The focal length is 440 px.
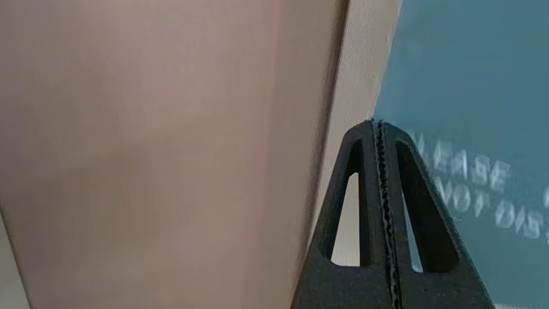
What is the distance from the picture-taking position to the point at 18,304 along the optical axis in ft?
1.60

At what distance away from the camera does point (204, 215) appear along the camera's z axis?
327 mm

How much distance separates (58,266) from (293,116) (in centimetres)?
32.4

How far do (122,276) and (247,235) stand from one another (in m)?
0.16

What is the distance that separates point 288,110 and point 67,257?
300 mm

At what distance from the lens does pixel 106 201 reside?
37.2cm

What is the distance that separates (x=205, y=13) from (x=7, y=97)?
0.688 feet

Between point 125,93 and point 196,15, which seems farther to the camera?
point 125,93

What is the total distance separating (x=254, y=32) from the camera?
244mm

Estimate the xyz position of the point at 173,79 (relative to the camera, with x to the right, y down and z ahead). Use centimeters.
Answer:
(-6.2, -4.7, 28.5)

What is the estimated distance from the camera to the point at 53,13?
310 mm

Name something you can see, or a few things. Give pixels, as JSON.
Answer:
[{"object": "sign", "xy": [542, 49]}]

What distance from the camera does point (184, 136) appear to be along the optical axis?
30.2 cm

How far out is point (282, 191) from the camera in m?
0.28

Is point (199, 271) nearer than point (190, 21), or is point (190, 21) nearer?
point (190, 21)

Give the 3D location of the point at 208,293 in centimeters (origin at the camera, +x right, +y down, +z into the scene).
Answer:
(-5.3, 11.5, 36.6)

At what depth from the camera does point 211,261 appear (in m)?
0.35
